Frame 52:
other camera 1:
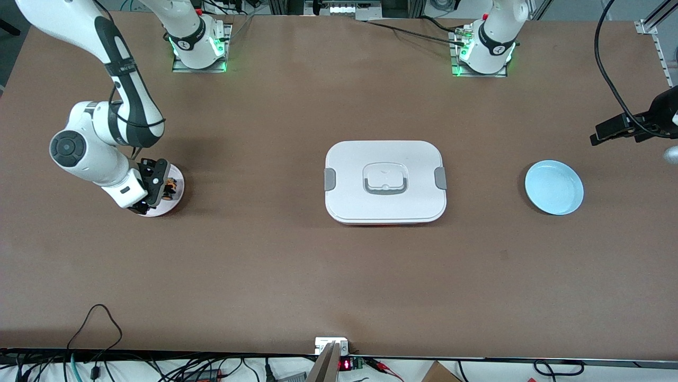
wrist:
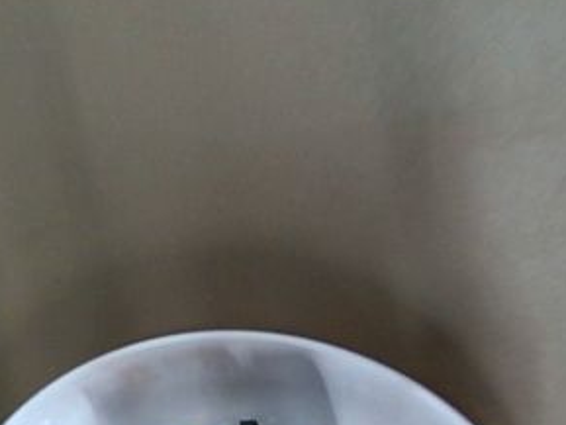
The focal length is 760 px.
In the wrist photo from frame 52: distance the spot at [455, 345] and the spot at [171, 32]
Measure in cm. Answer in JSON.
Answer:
{"estimate_cm": 11.9}
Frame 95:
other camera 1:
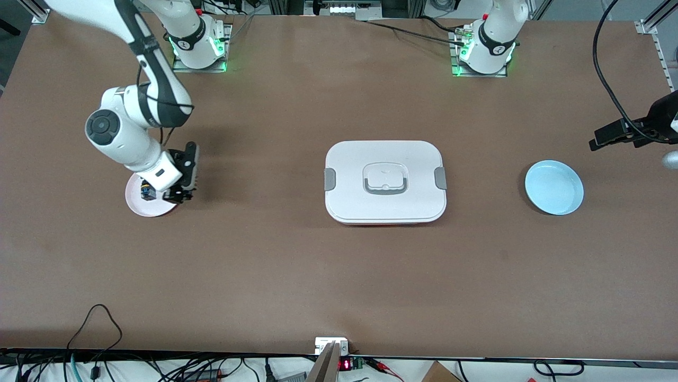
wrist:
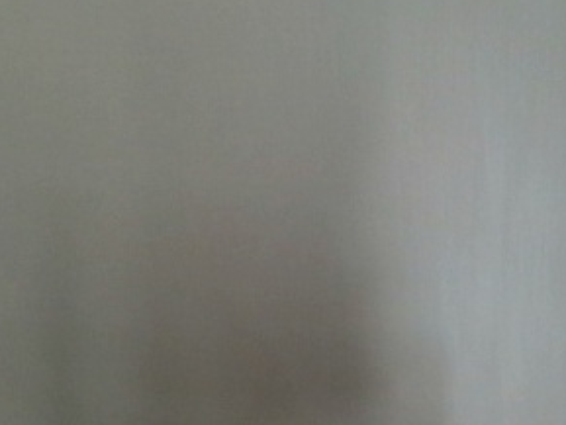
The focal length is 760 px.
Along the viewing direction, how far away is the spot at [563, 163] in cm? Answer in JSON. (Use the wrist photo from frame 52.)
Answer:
{"estimate_cm": 20.4}
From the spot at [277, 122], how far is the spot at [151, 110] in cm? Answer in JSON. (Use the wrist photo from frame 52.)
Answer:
{"estimate_cm": 3.6}
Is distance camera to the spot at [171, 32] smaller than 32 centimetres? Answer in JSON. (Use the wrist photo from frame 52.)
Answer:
{"estimate": true}
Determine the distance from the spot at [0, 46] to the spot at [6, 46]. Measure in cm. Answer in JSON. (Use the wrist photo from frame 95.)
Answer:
{"estimate_cm": 0.2}
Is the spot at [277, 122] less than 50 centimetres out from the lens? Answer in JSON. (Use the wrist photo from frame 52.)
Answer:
{"estimate": true}
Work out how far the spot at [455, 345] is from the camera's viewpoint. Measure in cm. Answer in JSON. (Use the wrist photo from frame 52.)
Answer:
{"estimate_cm": 21.2}
